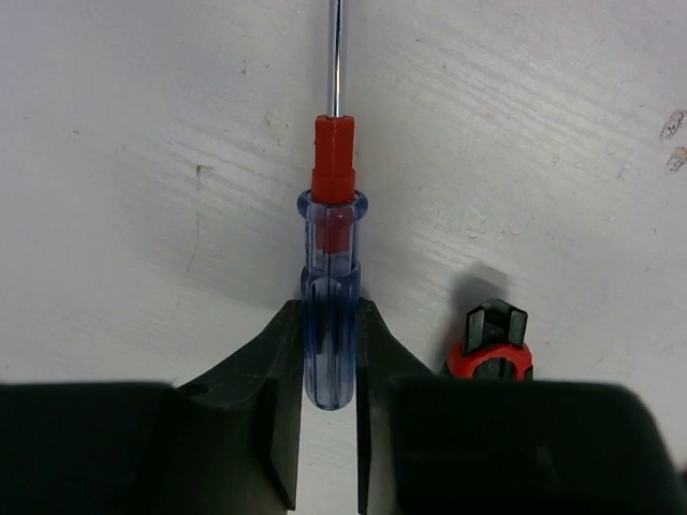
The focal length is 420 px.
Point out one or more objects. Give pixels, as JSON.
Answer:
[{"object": "blue clear-plastic screwdriver", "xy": [332, 215]}]

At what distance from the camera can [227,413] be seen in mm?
46

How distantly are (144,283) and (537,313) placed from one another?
141mm

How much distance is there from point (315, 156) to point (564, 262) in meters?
0.089

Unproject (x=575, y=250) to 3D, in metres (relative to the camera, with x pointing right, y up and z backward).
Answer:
(0.076, 0.004, -0.137)

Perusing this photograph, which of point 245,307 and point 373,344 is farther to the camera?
point 245,307

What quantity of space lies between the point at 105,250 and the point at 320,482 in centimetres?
14.0

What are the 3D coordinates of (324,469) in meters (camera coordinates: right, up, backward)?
(-0.010, -0.095, -0.193)

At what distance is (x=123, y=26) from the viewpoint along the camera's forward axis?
0.112m

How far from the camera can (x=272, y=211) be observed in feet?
0.444

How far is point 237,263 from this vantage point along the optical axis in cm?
14.5

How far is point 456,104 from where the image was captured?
0.387ft

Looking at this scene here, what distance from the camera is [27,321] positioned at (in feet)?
0.524

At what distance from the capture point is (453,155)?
0.125m

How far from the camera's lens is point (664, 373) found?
160mm

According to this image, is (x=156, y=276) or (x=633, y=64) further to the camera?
(x=156, y=276)

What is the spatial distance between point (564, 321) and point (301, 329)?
0.097m

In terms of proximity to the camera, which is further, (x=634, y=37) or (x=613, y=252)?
(x=613, y=252)
